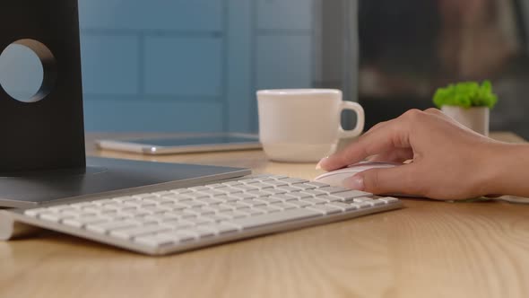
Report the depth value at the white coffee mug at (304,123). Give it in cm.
135
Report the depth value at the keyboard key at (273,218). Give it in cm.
90
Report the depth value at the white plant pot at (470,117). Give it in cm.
160
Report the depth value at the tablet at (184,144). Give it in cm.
149
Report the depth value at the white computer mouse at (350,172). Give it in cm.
108
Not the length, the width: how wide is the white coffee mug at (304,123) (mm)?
86
